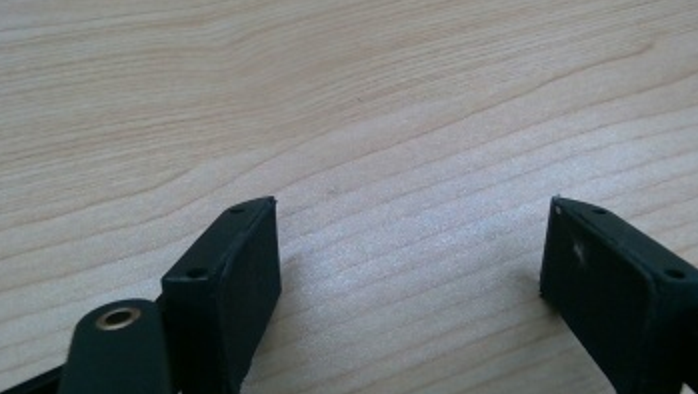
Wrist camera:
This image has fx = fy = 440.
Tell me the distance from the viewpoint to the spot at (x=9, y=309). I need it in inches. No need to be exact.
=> 4 inches
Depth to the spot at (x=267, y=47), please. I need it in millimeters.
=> 154 millimeters
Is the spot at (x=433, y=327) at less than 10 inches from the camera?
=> yes
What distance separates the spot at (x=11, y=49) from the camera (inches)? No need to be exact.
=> 6 inches
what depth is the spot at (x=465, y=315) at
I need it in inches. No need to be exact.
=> 4 inches
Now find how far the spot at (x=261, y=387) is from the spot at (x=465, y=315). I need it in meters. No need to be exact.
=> 0.05 meters
